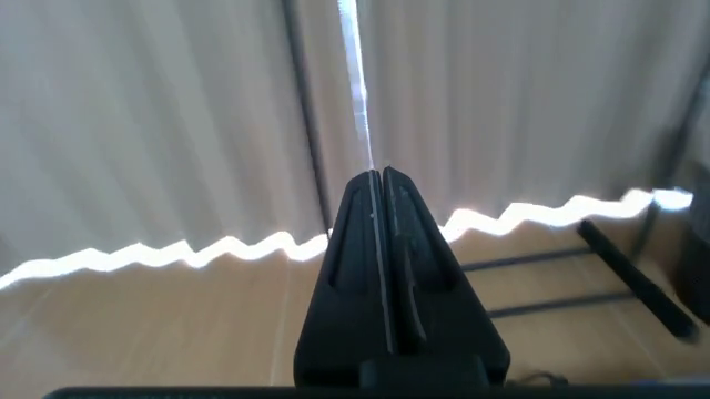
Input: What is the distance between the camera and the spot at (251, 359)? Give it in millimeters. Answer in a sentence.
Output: The camera sees the spot at (251, 359) at a depth of 927 mm.
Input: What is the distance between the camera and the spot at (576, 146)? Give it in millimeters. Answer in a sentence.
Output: The camera sees the spot at (576, 146) at a depth of 1050 mm.
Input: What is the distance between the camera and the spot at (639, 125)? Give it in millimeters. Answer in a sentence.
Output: The camera sees the spot at (639, 125) at a depth of 1019 mm.
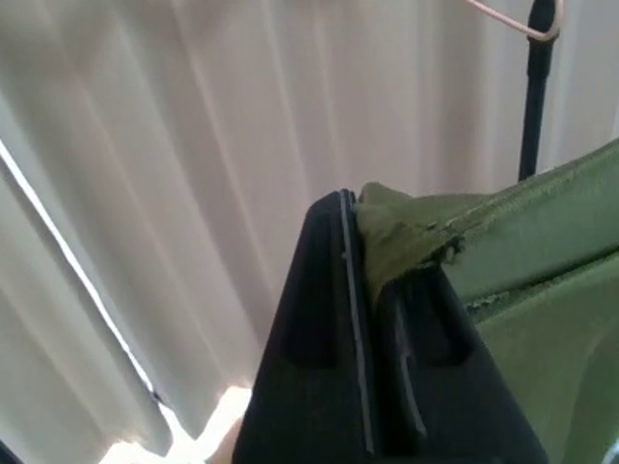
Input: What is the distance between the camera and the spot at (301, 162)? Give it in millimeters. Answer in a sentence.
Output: The camera sees the spot at (301, 162) at a depth of 889 mm.
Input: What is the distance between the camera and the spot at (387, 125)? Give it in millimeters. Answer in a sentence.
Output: The camera sees the spot at (387, 125) at a depth of 933 mm.
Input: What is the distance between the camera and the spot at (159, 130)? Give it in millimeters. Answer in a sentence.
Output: The camera sees the spot at (159, 130) at a depth of 754 mm.
